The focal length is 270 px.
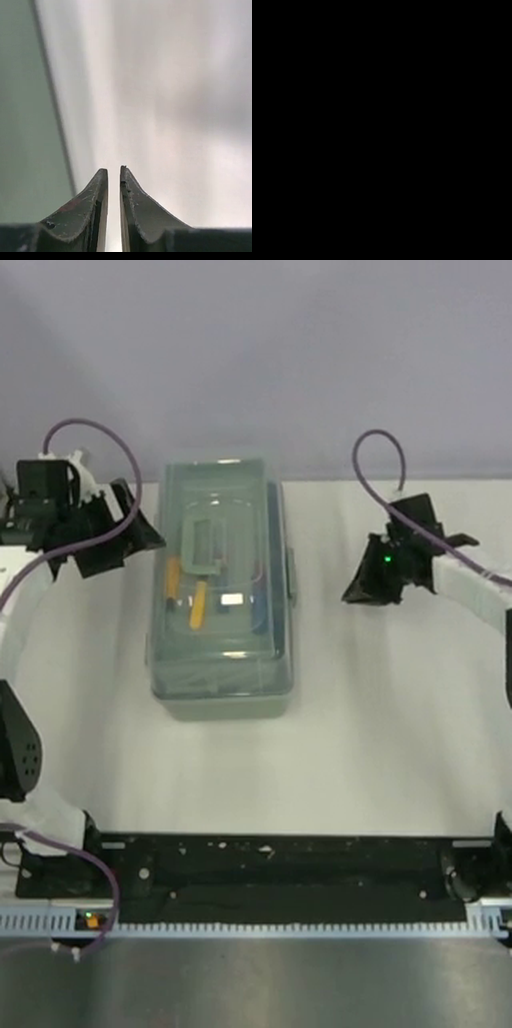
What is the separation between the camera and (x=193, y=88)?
0.536 feet

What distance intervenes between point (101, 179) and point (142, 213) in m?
0.042

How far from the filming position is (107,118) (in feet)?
0.670

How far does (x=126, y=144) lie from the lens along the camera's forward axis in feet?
0.667

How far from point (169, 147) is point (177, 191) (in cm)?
3.6

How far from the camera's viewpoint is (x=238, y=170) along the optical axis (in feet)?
0.546

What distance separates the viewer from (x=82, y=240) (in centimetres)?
6.2

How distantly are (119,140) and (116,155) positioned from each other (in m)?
0.014

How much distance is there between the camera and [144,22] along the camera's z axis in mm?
165

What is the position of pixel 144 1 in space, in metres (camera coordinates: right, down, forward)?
(0.011, -0.073, 0.161)

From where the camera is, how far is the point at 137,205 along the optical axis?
0.092 metres

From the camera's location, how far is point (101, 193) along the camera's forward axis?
0.117 meters

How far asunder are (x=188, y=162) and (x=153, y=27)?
0.293 ft

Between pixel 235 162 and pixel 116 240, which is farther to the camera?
pixel 116 240

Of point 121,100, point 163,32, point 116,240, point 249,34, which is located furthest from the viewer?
point 116,240

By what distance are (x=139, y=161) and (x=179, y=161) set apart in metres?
0.032

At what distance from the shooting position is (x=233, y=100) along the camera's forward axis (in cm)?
15.4

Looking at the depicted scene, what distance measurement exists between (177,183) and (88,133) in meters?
0.082

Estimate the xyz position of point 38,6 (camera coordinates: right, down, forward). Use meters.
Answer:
(-0.066, -0.090, 0.203)

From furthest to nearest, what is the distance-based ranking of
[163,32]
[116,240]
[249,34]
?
[116,240] > [163,32] > [249,34]

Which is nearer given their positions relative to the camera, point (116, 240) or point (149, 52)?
point (149, 52)

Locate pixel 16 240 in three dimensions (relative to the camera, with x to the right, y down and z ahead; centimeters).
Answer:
(-1.4, 1.4, 3.2)
